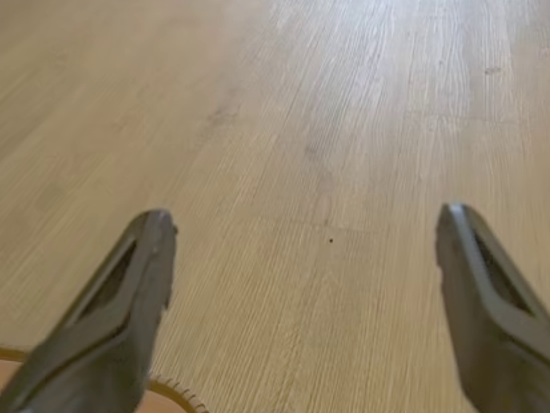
- Check which of point (437, 9) and point (63, 356) is farther from the camera.
= point (437, 9)
- Report the point-to-point distance between point (437, 9) and point (63, 356). I need it in inches. Leave out the unit.
= 56.1
- How far into the scene is point (316, 243), counting from the camera (inches)? Leave out the unit.
= 32.8
- Please tell me the depth of point (373, 72) as seen from the camera. I need it in inches. Leave out the unit.
= 46.2
- Estimate the distance between the camera and point (248, 339). I need it in inches. Leave out the unit.
= 28.5
- Say the depth of point (278, 315). I need it in inches. Leave out the unit.
= 29.5
- For this image, determine the depth of point (409, 264). I need it in inches. Leave out the unit.
= 31.7
